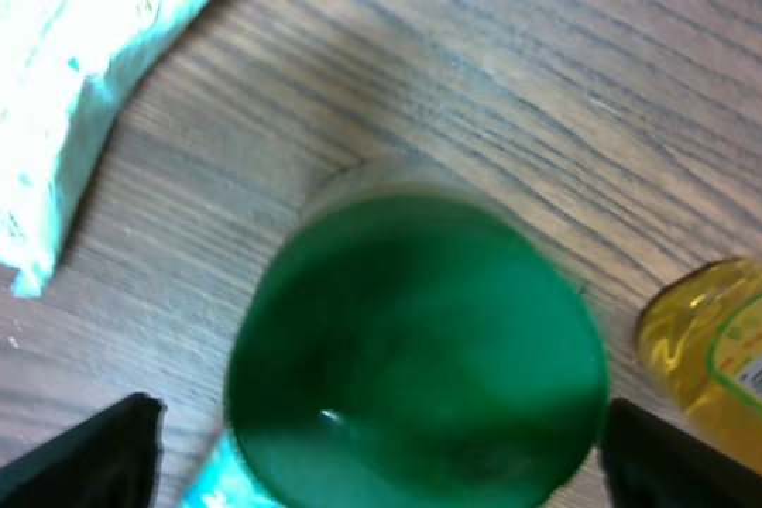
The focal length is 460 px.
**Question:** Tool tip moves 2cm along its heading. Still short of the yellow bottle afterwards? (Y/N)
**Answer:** Y

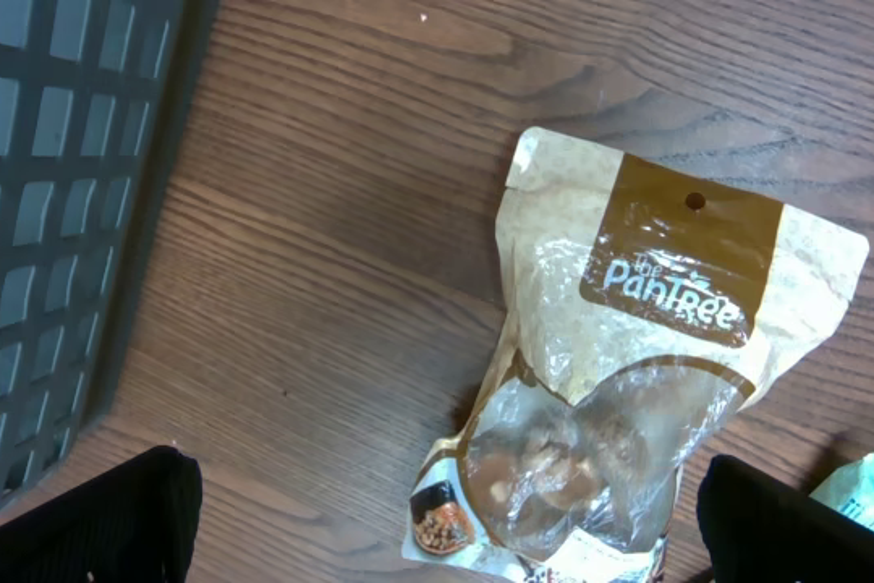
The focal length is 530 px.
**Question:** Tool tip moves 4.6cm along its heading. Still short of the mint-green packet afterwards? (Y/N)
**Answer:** Y

